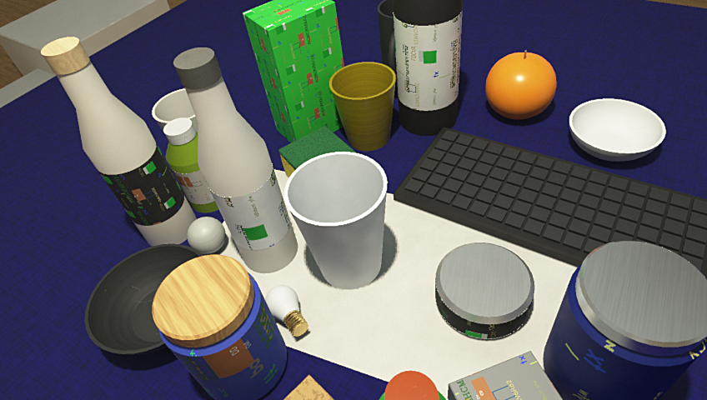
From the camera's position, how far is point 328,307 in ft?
1.499

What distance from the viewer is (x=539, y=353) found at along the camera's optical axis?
40.3 centimetres

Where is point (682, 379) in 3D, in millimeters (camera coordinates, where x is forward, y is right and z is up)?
(376, 259, -142)

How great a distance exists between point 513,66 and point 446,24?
0.367 feet

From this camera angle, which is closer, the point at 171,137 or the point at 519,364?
the point at 519,364

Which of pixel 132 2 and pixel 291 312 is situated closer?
pixel 291 312

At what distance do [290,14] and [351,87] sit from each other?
0.121 metres

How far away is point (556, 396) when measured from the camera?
1.145 ft

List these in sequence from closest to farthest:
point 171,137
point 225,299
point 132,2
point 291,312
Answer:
point 225,299
point 291,312
point 171,137
point 132,2

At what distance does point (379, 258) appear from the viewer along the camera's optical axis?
1.509ft

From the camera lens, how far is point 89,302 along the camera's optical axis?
0.447 metres

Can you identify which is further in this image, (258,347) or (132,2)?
(132,2)

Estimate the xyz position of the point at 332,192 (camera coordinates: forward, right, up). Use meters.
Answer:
(0.463, -0.021, 0.008)

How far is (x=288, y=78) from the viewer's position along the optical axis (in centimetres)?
55.1

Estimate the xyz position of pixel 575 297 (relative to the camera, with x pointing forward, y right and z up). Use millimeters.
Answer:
(317, 148, -64)

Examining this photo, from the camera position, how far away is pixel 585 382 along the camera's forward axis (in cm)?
33.2

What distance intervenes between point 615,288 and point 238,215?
0.299 m

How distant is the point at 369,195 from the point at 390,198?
0.097m

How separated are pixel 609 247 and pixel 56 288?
532mm

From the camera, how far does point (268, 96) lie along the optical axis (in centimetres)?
61.6

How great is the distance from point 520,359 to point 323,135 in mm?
331

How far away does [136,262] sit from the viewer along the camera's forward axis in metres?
0.485

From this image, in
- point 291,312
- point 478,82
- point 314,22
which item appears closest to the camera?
point 291,312
